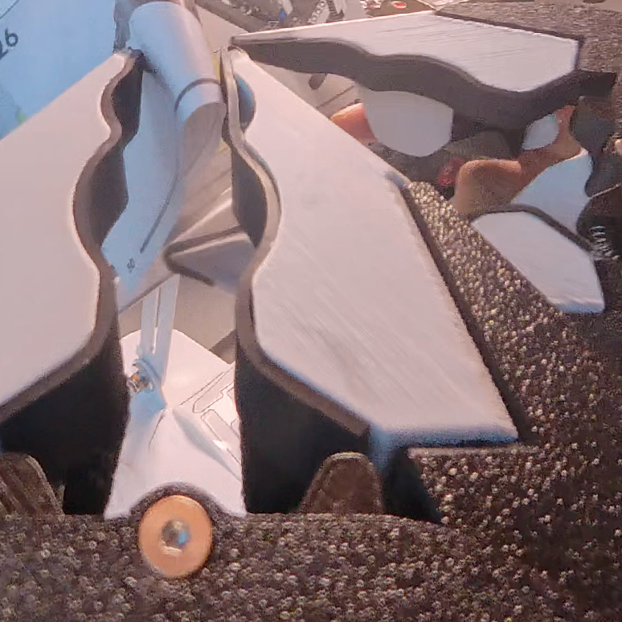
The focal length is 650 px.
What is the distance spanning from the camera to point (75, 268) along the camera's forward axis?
0.260 ft

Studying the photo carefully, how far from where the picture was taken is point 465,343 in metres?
0.08

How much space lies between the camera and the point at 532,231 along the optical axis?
164 millimetres

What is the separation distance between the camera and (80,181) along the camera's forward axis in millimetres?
89

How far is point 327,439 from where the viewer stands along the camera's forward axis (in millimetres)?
76
